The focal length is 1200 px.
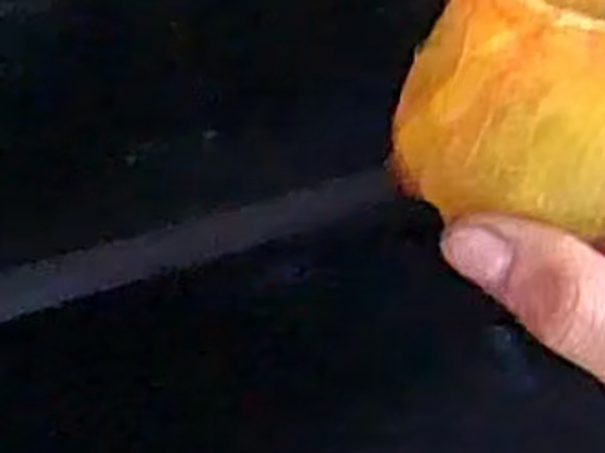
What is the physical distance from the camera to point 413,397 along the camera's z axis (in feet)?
1.956

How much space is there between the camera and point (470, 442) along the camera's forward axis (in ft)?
1.937

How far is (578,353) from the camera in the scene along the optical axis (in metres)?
0.231

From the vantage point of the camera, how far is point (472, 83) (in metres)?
0.227

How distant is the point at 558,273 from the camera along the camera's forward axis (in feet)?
0.754

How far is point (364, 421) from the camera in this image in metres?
0.601

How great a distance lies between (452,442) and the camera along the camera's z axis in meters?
0.591
